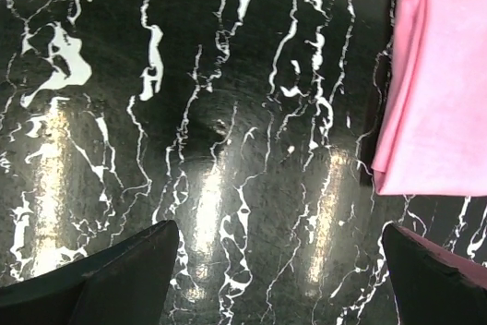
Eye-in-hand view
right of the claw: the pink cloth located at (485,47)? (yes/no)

yes

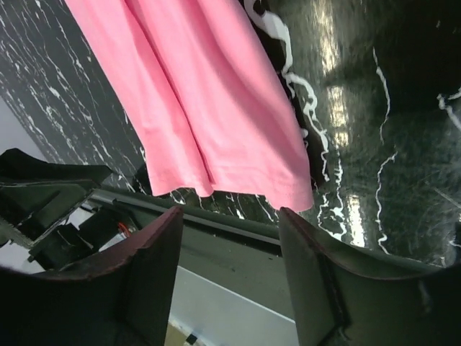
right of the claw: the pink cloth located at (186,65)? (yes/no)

no

